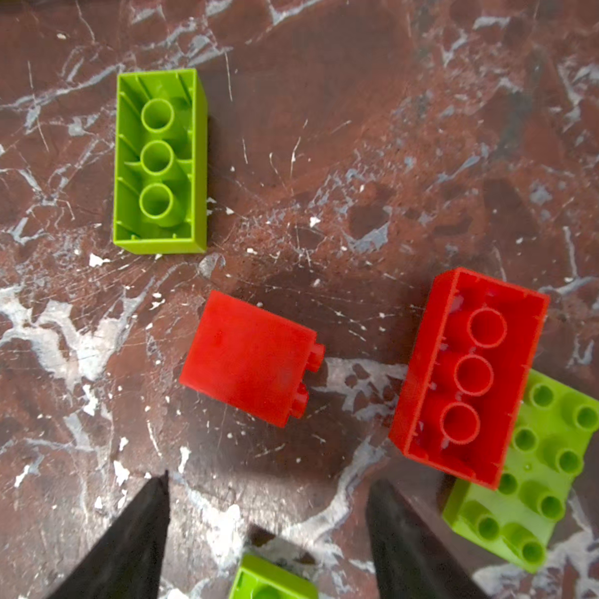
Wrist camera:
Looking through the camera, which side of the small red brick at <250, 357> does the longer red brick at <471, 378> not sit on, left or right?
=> left
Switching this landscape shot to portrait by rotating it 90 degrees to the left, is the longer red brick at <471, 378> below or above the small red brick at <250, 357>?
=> above
